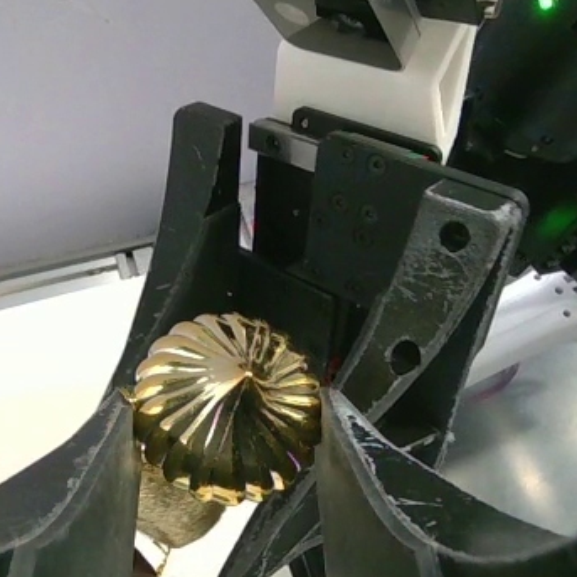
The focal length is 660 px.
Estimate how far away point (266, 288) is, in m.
0.223
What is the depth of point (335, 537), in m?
0.071
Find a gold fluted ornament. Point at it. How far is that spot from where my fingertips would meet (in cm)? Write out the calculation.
Where the fingertips would meet: pixel (231, 403), depth ≈ 14.9 cm
Gold fluted ornament: pixel (224, 396), depth ≈ 12.9 cm
Forward = object depth − fingertip depth = 12.9 − 14.9 = -2.0 cm
Right of the fingertips ≈ -0.1 cm
Down from the fingertips ≈ -0.4 cm
Distance = √(forward² + right² + down²) = √((-2.0)² + (-0.1)² + (-0.4)²) = 2.0 cm
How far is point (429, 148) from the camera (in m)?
0.180
